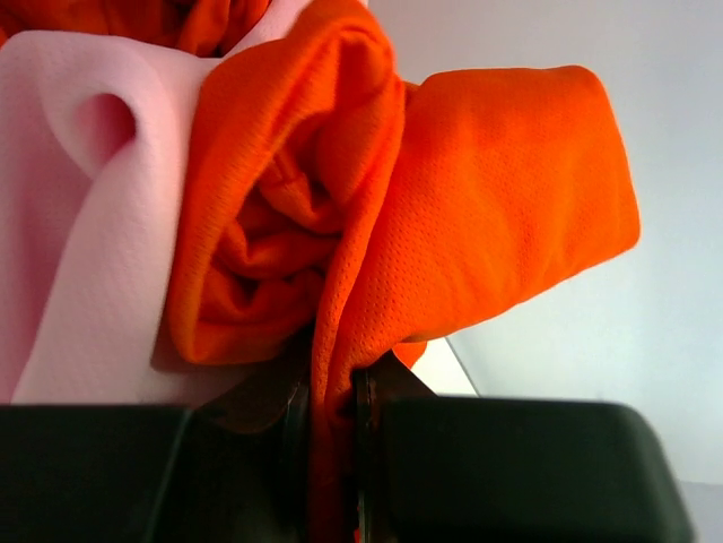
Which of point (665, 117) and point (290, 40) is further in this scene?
point (665, 117)

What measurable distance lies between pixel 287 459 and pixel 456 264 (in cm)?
6.4

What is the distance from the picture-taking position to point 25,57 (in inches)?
3.84

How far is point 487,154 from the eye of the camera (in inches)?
4.67

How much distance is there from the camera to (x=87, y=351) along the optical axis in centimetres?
9.6

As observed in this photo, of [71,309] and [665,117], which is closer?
[71,309]

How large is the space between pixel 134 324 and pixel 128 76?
2.12 inches

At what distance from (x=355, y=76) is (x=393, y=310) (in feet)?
0.180

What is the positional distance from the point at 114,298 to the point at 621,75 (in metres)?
0.309

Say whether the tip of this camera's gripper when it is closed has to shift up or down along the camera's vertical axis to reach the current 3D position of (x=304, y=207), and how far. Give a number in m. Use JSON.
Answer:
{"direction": "up", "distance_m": 0.035}

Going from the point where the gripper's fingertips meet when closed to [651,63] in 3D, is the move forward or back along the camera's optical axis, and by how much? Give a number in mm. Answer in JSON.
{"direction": "forward", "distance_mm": 113}

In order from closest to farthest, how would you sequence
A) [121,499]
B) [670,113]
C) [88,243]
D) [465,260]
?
1. [121,499]
2. [88,243]
3. [465,260]
4. [670,113]

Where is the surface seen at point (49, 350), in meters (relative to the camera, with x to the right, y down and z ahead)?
(-0.067, 0.015, 0.095)

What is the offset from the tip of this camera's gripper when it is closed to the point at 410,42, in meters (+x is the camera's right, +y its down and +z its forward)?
(0.041, -0.168, 0.131)

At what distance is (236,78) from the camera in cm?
10.3

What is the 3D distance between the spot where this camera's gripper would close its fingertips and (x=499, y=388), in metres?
0.582

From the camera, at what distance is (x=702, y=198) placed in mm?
331

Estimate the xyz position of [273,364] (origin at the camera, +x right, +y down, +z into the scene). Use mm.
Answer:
(-19, 20, 102)

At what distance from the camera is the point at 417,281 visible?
0.351ft

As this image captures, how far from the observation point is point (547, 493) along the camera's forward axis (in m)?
0.030

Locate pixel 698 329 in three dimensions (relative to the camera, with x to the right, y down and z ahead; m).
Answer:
(0.362, 0.054, 0.461)

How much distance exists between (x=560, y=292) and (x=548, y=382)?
22.2 cm

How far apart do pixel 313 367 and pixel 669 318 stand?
493mm

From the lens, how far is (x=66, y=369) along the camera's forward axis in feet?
0.313

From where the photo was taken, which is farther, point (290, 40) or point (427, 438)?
point (290, 40)

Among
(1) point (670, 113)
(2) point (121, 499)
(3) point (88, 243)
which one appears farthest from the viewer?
(1) point (670, 113)

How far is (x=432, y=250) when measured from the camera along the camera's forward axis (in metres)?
0.109
